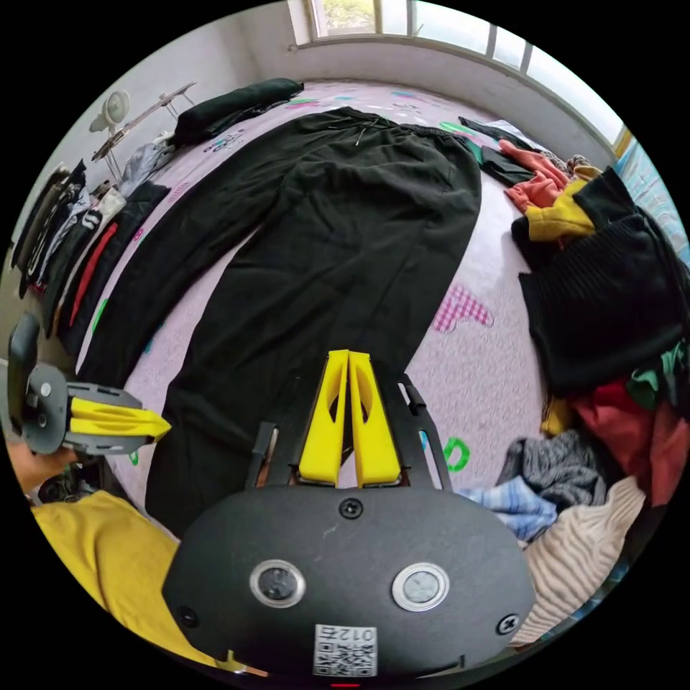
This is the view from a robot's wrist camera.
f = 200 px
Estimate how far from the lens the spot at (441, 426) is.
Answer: 20.2 cm
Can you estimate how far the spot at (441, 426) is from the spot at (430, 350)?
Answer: 8.8 cm
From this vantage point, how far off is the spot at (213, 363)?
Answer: 23.1 cm
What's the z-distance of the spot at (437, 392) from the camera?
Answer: 21.1 cm
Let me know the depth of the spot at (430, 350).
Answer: 22.1 cm
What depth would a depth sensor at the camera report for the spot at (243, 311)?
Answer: 24.0 cm
